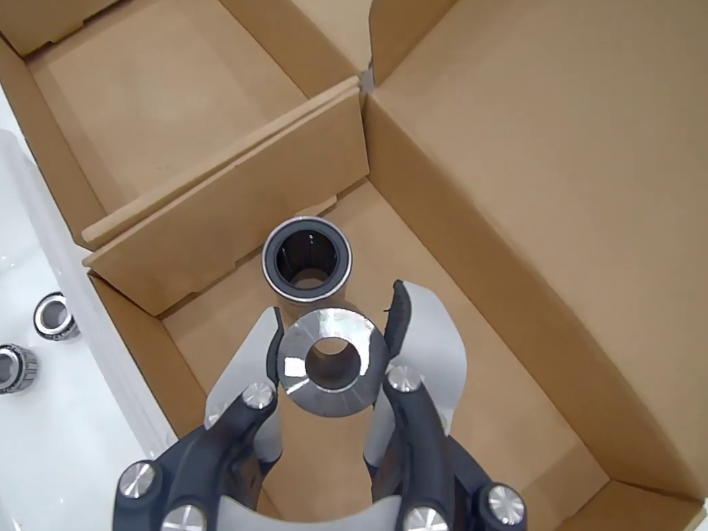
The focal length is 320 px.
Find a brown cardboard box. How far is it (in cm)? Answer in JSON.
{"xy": [562, 137], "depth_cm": 15.7}
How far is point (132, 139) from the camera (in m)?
0.277
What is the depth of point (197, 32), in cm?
30.0
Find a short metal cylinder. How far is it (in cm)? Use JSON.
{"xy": [307, 254], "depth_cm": 20.9}
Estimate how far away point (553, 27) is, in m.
0.150
